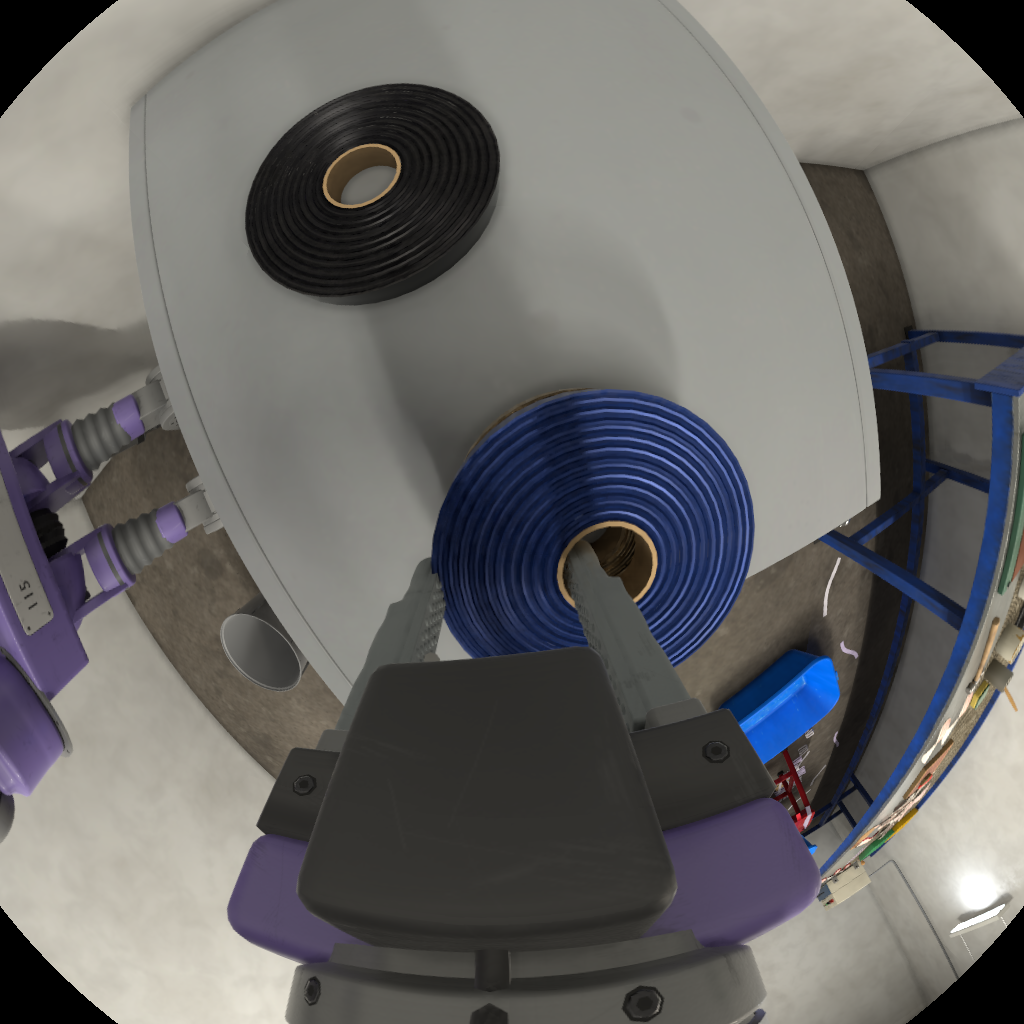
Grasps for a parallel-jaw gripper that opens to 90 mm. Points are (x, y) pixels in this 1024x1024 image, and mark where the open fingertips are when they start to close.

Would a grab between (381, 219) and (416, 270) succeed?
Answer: No

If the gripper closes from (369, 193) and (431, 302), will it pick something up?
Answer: Yes

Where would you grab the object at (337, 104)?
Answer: [[364, 195], [494, 249]]

